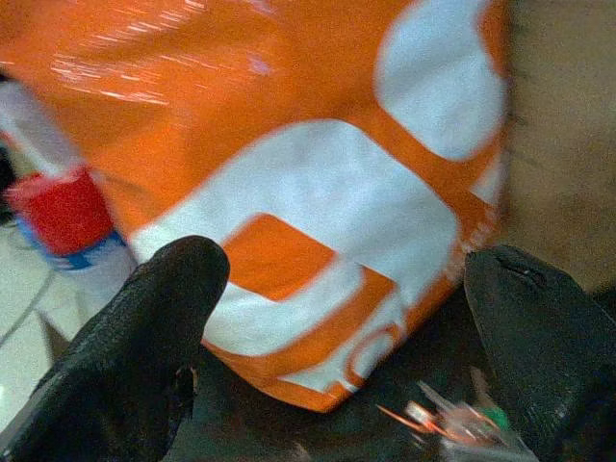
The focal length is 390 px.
(1) Which sits further from the lens, point (212, 152) or the keys near (452, 420)?
Solution: the keys near (452, 420)
(2) How far from the camera would you say point (57, 213) is (metres)?
Solution: 0.260 m
(3) Hey, which is nearer the camera, point (106, 38) or point (79, 145)?
Solution: point (106, 38)
(4) So how far is the keys near (452, 420) from point (94, 126) (metres)?
Solution: 0.290 m
(5) Camera-to-point (244, 209) range (metres)?
Solution: 0.203 m
(6) At what distance from the camera does point (588, 128) appear (metres)?
Solution: 0.251 m
